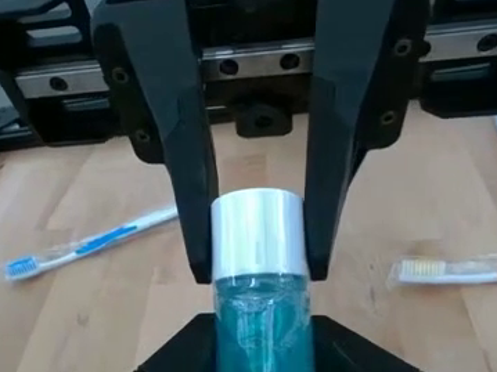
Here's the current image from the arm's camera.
Would the smooth white cap seen at (254, 213) go between two walls 10 mm apart?
(A) No (B) Yes
Answer:
(A) No
Estimate the true distance between the smooth white cap seen at (254, 213) and the toothbrush seen at (26, 267).
(A) 227 mm (B) 147 mm (C) 352 mm (D) 95 mm
Answer:
(C) 352 mm
Which lies at a shorter distance from the camera: the toothbrush seen at (26, 267) or the smooth white cap seen at (254, 213)?
(A) the smooth white cap (B) the toothbrush
Answer:
(A) the smooth white cap
